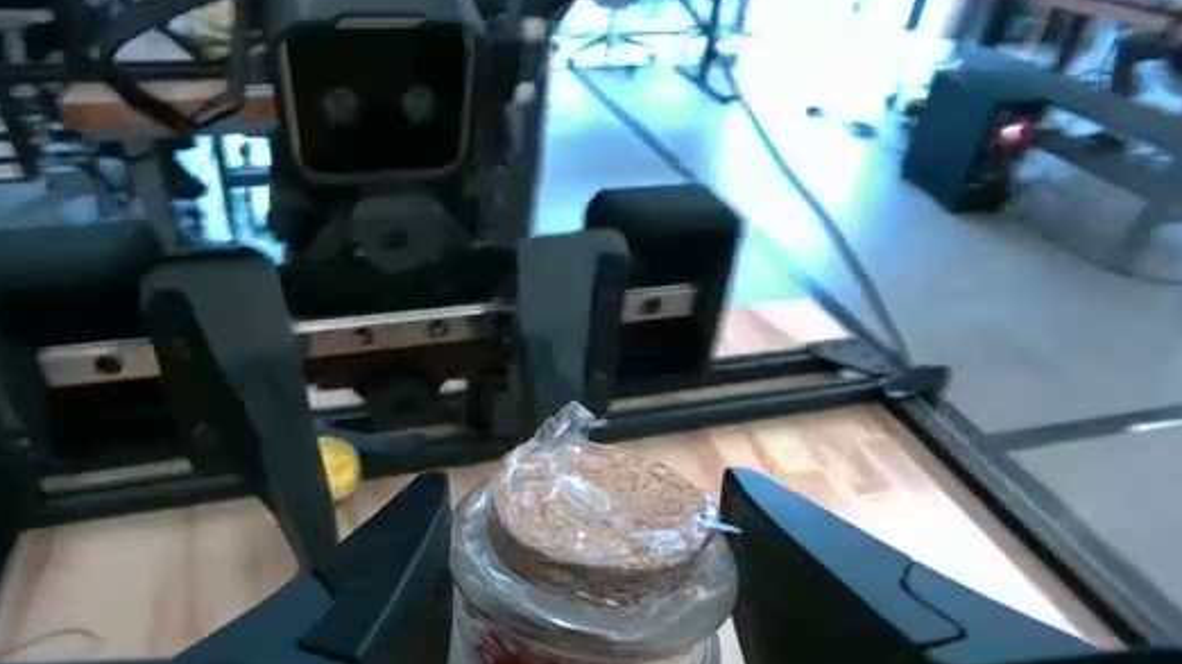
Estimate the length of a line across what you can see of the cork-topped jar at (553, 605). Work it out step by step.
Actual size ~ 3.3 cm
Edges: (453, 597), (728, 619)
Size in pixels = sqrt((728 - 453)**2 + (619 - 597)**2) = 276 px
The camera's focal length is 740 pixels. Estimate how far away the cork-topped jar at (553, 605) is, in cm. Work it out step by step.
Depth = focal length * actual size / size in pixels = 740 * 3.3 / 276 = 8.8 cm
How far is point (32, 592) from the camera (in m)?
0.483
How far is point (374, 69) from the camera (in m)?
0.166
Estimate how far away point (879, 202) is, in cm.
326.9
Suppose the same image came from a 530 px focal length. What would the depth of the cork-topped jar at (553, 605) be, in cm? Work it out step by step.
Depth = focal length * actual size / size in pixels = 530 * 3.3 / 276 = 6.3 cm
